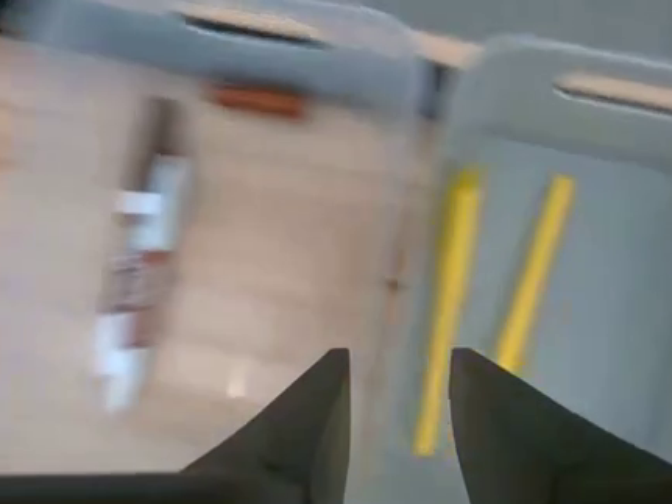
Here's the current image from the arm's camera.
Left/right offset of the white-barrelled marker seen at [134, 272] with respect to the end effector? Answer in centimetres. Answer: Left 11.8 centimetres
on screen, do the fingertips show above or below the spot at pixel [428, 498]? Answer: Above
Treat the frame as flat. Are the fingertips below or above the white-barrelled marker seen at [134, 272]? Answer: Below
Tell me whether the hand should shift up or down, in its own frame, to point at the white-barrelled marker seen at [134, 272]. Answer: Down
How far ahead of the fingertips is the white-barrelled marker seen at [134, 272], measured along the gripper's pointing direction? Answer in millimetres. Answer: 134 millimetres
